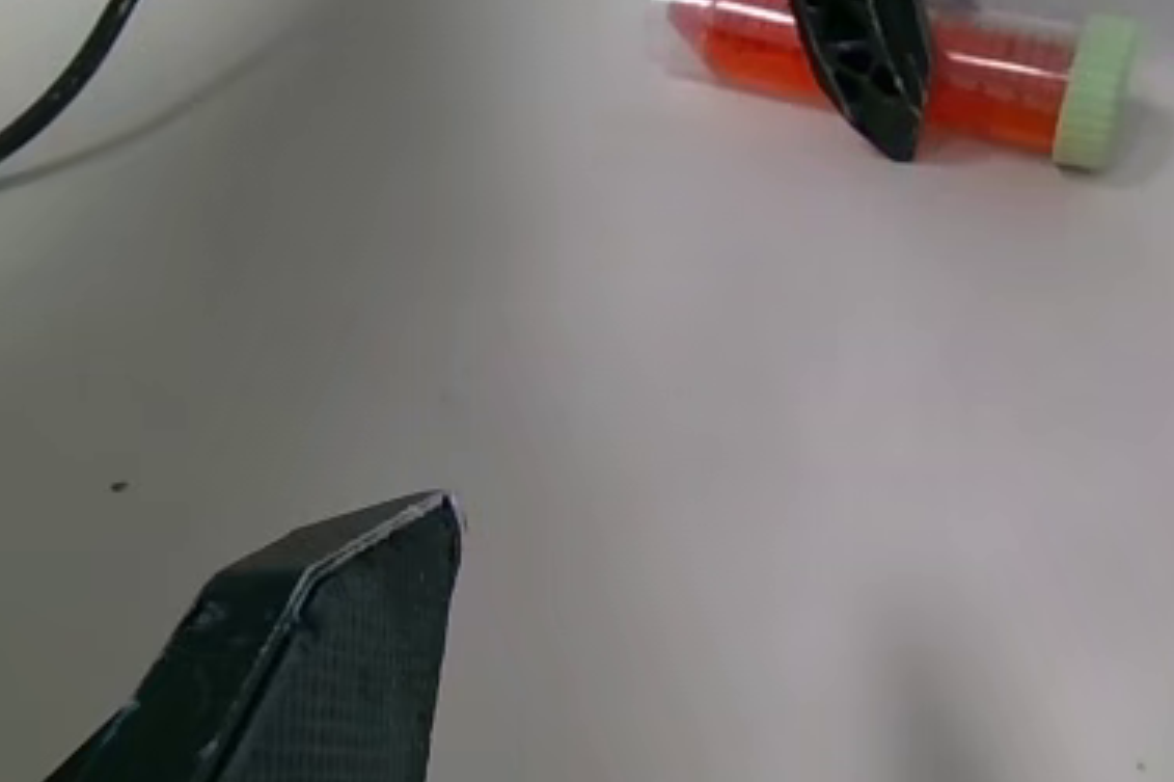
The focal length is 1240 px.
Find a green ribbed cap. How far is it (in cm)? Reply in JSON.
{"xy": [1094, 91], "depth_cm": 27.7}
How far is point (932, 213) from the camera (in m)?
0.274
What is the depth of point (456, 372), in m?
0.240
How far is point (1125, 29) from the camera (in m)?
0.284
